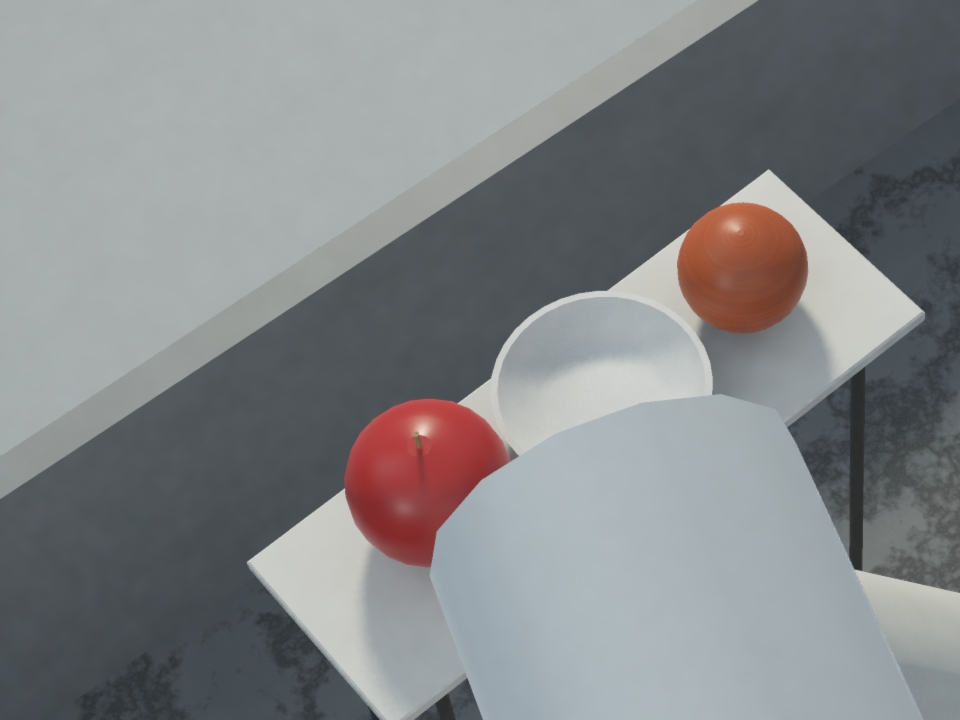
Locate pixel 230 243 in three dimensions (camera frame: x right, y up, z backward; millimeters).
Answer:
(-228, 106, -2620)

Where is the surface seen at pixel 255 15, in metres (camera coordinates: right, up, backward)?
(-0.215, 0.330, -2.748)

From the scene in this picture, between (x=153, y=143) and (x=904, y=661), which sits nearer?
(x=904, y=661)

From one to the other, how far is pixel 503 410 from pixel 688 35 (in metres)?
0.305

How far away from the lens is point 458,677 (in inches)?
46.96

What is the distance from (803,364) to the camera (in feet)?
4.096

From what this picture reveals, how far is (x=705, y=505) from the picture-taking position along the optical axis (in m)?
0.718

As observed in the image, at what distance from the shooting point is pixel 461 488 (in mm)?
1170

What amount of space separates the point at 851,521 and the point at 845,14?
0.949ft

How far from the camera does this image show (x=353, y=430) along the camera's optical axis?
151.9 cm

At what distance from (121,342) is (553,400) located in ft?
4.520

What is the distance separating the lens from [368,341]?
146.3cm

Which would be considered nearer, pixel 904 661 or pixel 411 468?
pixel 904 661

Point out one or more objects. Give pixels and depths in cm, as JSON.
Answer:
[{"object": "bowl", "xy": [592, 364], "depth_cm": 125.5}]

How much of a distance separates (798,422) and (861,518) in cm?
18.6

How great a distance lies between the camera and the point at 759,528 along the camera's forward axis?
719 millimetres

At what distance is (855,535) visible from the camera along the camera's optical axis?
55.62 inches

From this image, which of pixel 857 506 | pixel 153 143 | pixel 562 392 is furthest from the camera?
pixel 153 143
